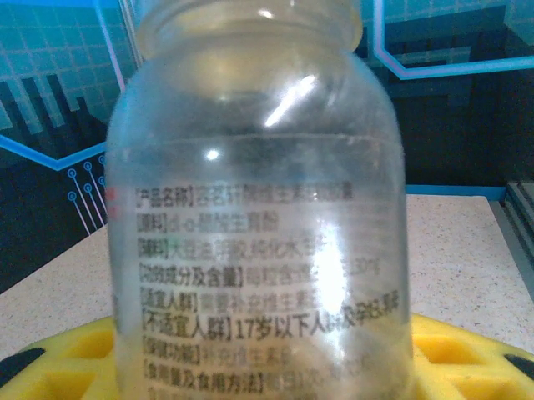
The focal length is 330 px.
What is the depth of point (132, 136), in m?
0.057
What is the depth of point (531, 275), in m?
0.382
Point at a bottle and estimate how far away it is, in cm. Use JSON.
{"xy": [254, 162], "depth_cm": 5.2}
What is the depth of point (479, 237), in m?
0.456
